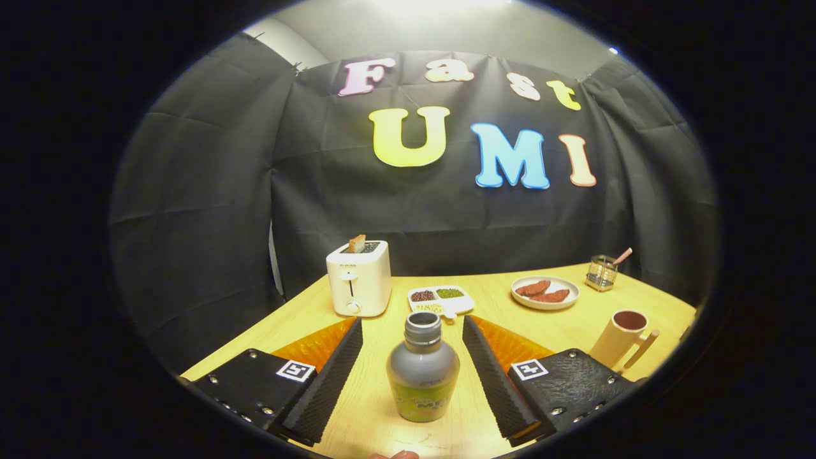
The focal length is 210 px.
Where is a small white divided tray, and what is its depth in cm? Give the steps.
Position in the image: (440, 300)
Opposite edges: (409, 304), (474, 301)
Apparent size = √((474 - 409)² + (304 - 301)²) = 65 px
Real size ≈ 16.3 cm
Depth = focal length · real size / apparent size = 210 · 16.3 / 65 = 52.7 cm
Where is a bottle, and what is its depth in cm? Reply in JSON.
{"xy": [423, 368], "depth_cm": 12.4}
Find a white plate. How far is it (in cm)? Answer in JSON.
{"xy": [545, 292], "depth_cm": 48.1}
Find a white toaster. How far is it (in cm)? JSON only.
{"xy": [358, 279], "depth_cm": 39.9}
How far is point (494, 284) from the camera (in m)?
0.597
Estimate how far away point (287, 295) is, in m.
0.802
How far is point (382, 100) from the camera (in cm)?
70.0
